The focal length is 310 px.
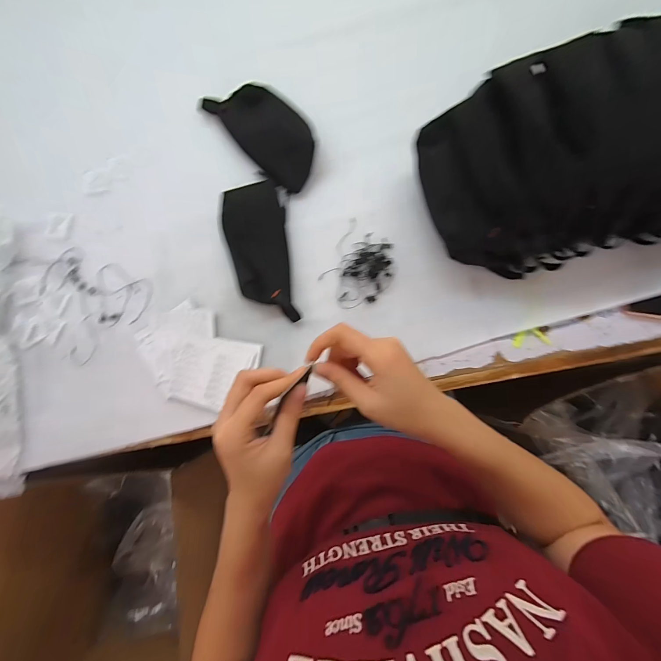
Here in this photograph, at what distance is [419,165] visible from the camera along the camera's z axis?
430 mm

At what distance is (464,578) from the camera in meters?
0.23

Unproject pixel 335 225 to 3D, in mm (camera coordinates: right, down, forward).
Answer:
(8, -161, 479)

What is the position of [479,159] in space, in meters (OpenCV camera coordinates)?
(0.174, -0.201, 0.366)

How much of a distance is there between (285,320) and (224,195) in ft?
0.68

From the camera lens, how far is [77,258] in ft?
1.69

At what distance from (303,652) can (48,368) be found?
1.734 feet

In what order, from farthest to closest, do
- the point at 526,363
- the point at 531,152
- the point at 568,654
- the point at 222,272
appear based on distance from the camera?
1. the point at 222,272
2. the point at 526,363
3. the point at 531,152
4. the point at 568,654

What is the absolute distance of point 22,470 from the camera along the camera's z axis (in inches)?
18.53

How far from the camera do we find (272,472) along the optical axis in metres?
0.25

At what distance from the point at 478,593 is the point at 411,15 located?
98.9cm

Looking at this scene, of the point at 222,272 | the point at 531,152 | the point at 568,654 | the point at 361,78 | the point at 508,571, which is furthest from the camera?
the point at 361,78

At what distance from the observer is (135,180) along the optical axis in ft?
1.70

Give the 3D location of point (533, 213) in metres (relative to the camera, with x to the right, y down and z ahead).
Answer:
(0.230, -0.132, 0.353)

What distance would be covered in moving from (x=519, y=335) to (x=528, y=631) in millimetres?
342

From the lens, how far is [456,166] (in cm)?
38.7

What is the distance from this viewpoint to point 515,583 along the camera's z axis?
217 millimetres

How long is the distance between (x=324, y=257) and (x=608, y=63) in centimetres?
36.5

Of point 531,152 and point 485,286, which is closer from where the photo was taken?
point 531,152

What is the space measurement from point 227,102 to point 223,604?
2.169 feet

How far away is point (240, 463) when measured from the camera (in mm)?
252

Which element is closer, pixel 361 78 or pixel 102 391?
pixel 102 391

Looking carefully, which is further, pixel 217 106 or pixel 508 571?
pixel 217 106
